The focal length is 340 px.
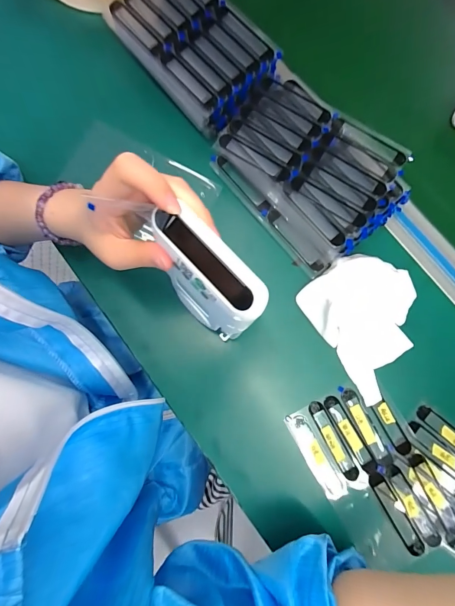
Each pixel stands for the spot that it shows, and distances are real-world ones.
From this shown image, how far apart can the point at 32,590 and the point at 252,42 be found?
455mm

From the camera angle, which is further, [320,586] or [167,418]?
[167,418]

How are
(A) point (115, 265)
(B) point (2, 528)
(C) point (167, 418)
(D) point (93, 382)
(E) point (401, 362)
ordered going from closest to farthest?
(B) point (2, 528)
(A) point (115, 265)
(D) point (93, 382)
(E) point (401, 362)
(C) point (167, 418)

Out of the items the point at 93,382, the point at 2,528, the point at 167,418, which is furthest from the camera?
the point at 167,418

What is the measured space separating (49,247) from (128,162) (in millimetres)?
315

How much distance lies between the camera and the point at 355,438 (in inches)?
13.02

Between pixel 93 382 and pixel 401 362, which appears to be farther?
pixel 401 362

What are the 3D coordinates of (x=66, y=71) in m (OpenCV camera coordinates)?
(-0.212, -0.305, 0.442)

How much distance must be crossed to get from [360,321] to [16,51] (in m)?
0.547

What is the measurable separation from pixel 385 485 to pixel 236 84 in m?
0.418

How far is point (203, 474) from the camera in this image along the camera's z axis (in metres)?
0.435

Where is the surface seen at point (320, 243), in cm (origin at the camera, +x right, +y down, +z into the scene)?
(9.3, -6.0, 33.8)

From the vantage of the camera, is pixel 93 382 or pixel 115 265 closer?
pixel 115 265

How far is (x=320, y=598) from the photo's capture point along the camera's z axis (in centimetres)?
24.1

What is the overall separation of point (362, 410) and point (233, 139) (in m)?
0.300

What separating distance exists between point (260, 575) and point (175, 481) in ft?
0.587

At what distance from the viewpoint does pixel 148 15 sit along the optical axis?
13.71 inches

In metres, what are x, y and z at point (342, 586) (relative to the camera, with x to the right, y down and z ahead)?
(0.087, 0.215, 0.254)

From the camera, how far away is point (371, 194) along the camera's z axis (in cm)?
32.3

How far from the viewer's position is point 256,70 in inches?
13.35

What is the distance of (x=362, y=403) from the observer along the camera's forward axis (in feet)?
1.095

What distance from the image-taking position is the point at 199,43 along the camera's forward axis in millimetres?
342

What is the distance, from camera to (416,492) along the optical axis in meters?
0.319
